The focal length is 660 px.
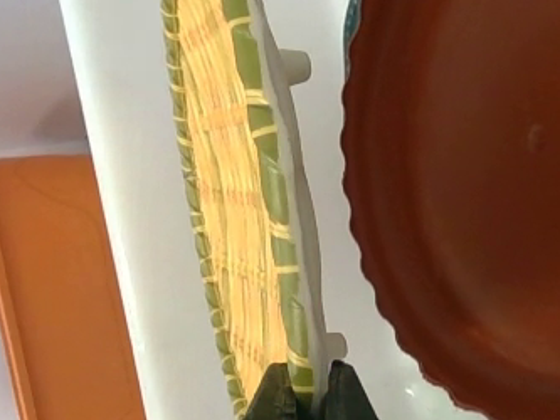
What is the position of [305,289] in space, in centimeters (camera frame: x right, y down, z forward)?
(0.5, 1.4, 11.6)

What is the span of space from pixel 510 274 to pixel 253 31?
0.140 metres

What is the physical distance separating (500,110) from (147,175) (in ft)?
0.502

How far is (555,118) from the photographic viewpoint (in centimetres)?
20.2

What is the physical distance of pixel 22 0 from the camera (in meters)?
0.546

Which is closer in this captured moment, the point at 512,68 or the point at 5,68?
the point at 512,68

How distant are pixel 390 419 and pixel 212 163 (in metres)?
0.176

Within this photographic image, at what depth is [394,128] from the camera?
0.264 metres

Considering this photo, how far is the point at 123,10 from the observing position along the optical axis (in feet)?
0.995

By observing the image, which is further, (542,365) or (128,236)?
(128,236)

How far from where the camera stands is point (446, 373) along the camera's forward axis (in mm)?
223

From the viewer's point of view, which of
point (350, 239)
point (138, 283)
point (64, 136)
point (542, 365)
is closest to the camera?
point (542, 365)

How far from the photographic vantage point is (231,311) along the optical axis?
0.737 ft

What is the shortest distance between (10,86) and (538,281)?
2.118ft

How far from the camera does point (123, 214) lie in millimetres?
295

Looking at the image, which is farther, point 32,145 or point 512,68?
point 32,145

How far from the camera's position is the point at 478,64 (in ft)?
0.743

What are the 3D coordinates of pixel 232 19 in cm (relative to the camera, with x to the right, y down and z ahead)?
(-0.8, -3.4, 12.6)

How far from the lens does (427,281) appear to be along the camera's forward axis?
0.249 metres

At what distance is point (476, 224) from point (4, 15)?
1.532 ft

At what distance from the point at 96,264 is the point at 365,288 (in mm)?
443

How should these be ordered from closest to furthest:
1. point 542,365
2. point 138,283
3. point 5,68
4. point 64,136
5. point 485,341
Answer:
point 542,365
point 485,341
point 138,283
point 5,68
point 64,136

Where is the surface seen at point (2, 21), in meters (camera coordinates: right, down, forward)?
(-0.225, -0.152, 0.574)
